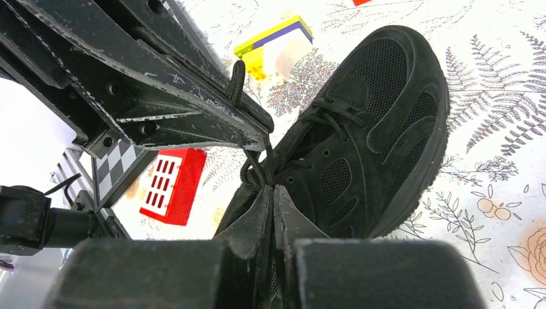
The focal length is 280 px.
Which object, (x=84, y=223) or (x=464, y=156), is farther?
(x=84, y=223)

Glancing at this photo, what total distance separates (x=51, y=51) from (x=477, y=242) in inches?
10.35

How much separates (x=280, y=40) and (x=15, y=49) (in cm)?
24.5

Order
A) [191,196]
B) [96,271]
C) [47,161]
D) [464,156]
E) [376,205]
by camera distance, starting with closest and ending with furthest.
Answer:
[96,271]
[376,205]
[464,156]
[191,196]
[47,161]

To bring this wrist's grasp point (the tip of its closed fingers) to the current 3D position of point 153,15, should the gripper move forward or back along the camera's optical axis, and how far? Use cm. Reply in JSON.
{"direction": "back", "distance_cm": 2.2}

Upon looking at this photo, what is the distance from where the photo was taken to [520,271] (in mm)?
172

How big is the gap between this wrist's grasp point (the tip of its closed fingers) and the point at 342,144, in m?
0.062

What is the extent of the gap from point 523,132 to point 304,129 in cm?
15.2

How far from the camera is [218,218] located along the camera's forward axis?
329 millimetres

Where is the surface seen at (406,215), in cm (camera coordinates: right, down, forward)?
(9.9, 4.4, 21.0)

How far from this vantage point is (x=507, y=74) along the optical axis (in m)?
0.207

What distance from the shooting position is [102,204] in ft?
1.515

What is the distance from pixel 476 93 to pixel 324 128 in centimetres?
12.8

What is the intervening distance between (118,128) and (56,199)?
2.015ft

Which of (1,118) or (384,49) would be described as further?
(1,118)

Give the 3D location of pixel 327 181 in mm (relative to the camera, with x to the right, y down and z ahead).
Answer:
(33, 15, 177)

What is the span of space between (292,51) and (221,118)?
211 millimetres

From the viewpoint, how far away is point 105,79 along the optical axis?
0.136m

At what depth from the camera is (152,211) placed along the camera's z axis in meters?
0.349

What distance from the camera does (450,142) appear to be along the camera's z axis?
21.5 centimetres

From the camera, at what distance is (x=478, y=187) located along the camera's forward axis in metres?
0.197

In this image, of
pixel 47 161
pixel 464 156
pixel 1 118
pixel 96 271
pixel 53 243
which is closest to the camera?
pixel 96 271

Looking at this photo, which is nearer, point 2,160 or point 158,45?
point 158,45

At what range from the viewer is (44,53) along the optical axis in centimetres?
11.6

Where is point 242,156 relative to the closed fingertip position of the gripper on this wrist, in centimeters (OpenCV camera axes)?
(-3.9, -1.9, 18.6)

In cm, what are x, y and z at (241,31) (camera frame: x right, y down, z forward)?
(-5.1, -18.8, 41.3)

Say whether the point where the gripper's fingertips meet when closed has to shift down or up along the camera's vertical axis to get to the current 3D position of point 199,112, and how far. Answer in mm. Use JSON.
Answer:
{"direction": "up", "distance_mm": 41}
